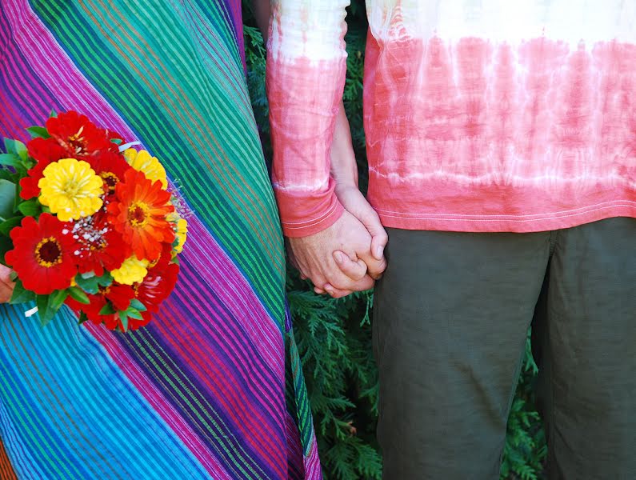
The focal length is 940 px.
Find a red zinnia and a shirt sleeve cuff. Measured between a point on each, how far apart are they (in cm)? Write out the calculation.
Red zinnia: at (142, 214), depth: about 105.2 cm
Shirt sleeve cuff: at (308, 210), depth: about 135.0 cm
Gap across the image: about 18.2 cm
Depth gap = 135.0 - 105.2 = 29.8 cm
Straight-line distance = sqrt(gap across the image^2 + depth gap^2) = sqrt(18.2^2 + 29.8^2) = 34.9 cm
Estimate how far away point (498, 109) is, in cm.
127.6
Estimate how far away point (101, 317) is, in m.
1.086
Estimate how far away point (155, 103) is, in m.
1.217
